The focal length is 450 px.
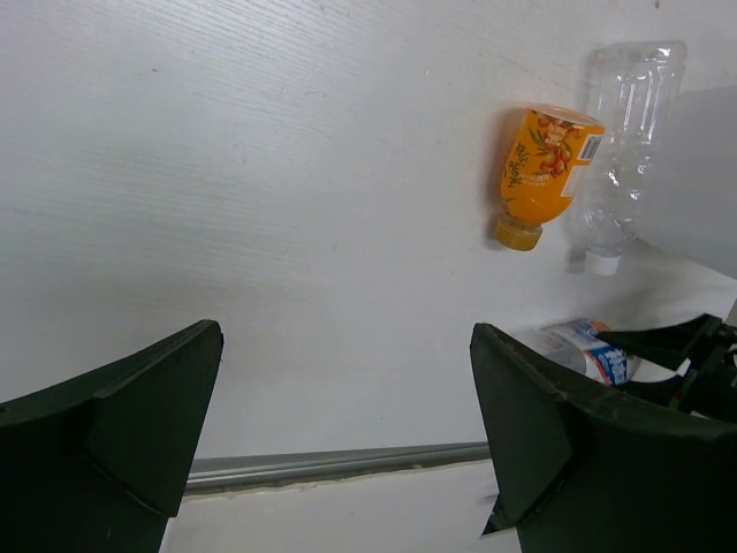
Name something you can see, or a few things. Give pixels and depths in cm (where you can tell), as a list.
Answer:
- clear bottle (622, 138)
- orange bottle (541, 173): 35.2 cm

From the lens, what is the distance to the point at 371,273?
0.387m

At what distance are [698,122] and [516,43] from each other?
19.4 centimetres

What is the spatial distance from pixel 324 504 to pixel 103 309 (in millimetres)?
290

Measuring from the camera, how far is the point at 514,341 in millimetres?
123

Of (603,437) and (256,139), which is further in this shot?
(256,139)

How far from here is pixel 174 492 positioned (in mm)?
116

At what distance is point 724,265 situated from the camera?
0.397m

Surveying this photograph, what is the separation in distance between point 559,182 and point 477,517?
44.4cm

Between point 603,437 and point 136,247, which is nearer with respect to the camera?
point 603,437

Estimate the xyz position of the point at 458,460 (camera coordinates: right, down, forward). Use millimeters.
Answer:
(116, 211, 529)

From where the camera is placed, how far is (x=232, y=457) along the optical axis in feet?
1.302

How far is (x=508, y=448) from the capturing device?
11.2 centimetres

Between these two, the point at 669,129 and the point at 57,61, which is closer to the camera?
the point at 57,61

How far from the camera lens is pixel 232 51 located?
0.286m

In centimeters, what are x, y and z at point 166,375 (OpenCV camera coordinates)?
(-4.8, 2.3, 11.1)

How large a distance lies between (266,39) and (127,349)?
23.6 cm

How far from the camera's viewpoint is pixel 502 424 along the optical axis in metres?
0.116
